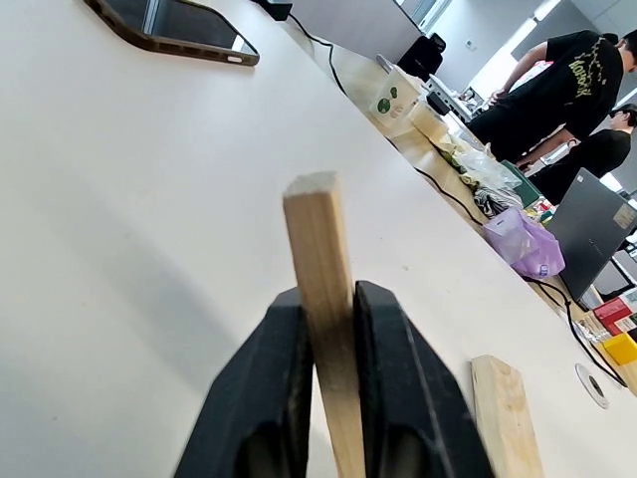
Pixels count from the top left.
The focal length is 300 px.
Tell me the depth offset from pixel (332, 366) to pixel (530, 454). Measure in m.
About 0.118 metres
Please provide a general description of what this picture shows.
A dark two-fingered gripper is positioned over a white table with a slender, light-coloured piece held between its fingers, while a phone, a laptop, assorted items and people in dark clothing are visible beyond it.
From where this photo was taken, how far away is the point @ (324, 270), in m?
About 0.072 metres
From where this photo was taken, how far away is pixel (588, 390), in m?
About 0.357 metres
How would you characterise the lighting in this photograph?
The scene is brightly lit.
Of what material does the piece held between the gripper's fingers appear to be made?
Light-coloured wood.
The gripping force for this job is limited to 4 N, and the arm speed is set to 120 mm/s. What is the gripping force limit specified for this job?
The gripping force is limited to 4 N.
